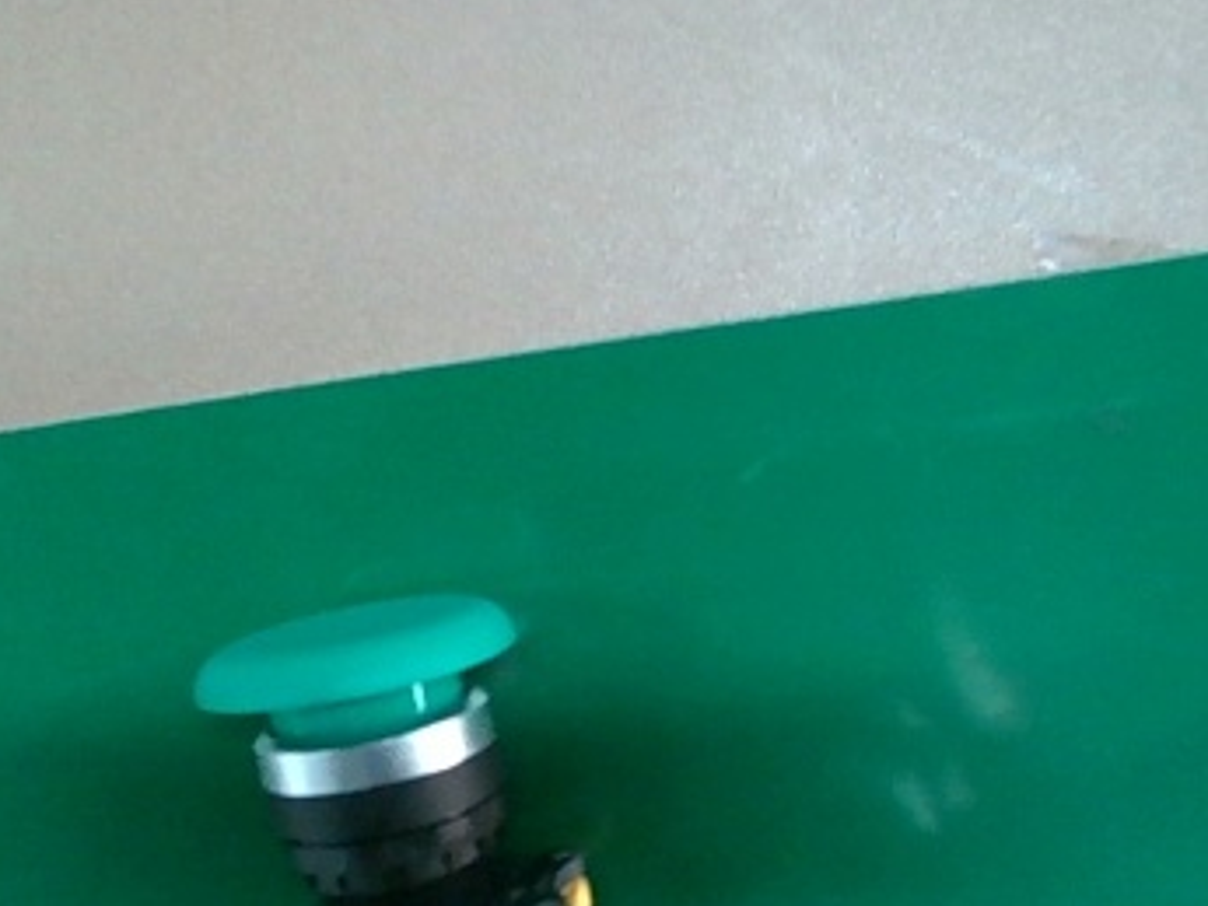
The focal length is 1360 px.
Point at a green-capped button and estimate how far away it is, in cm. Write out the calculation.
Pixel: (362, 673)
Opposite edges: (205, 707), (513, 641)
Span in the image = sqrt((513 - 205)^2 + (707 - 641)^2) = 315 px
Actual span: about 3.9 cm
Depth = focal length * actual span / span in the image = 1360 * 3.9 / 315 = 16.8 cm
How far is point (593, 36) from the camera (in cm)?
24.2
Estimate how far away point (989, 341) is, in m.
0.174
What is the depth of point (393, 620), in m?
0.171
